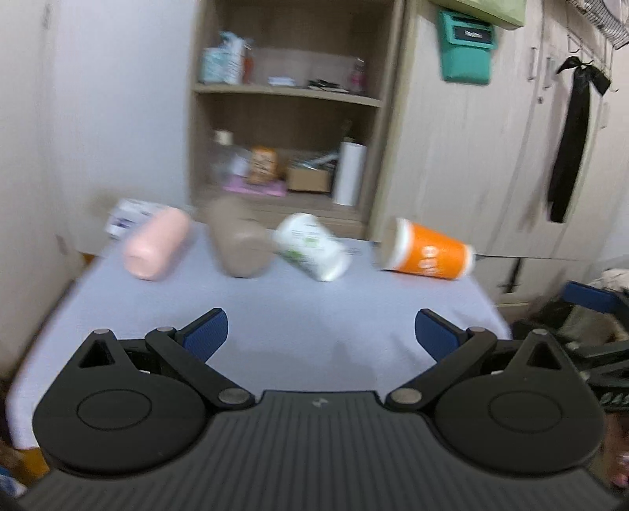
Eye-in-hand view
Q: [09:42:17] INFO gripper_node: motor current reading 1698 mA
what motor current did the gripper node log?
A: 1698 mA
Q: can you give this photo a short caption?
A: robot gripper facing a cluttered table
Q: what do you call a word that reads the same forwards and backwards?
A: it's called a palindrome.
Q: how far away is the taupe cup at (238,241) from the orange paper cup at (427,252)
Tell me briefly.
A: It's about 25.0 cm.
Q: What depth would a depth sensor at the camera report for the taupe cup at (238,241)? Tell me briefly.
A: It's about 33.3 cm away.
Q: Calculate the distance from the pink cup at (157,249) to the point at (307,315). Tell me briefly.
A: I get 19.7 cm.
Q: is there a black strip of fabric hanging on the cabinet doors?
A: yes, there is
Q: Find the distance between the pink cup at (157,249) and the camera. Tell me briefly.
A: Roughly 31.8 cm from the viewpoint.
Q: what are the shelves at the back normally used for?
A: they're used for storing things and keeping them within reach.
